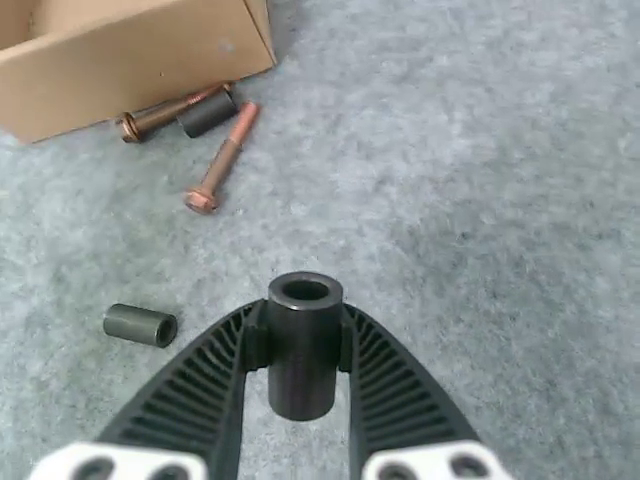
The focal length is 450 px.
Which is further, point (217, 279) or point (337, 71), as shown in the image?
point (337, 71)

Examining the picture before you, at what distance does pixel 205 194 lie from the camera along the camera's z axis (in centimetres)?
25.3

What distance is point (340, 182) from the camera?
253 mm

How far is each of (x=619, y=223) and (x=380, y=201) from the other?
0.114 m

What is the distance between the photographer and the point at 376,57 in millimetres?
277

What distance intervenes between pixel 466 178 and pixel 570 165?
0.166 feet

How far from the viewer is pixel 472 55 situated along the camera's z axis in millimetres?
263

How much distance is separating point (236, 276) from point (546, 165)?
0.173 metres

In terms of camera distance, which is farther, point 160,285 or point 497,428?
point 160,285

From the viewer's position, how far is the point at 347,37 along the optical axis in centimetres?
28.8

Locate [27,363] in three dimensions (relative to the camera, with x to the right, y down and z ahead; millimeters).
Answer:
(-172, 70, 257)

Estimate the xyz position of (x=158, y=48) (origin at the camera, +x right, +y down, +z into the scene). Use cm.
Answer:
(-9.6, -10.8, 25.5)

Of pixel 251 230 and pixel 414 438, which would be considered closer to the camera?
pixel 414 438

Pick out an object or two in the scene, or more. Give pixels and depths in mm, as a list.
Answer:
- loose bolt (223, 157): 265 mm
- loose sleeve (139, 324): 236 mm
- dark sleeve (302, 350): 118 mm

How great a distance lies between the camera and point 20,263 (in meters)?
0.282

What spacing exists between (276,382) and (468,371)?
0.374 ft

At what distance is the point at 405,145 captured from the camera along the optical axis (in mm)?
252

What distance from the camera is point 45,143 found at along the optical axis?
31.2cm
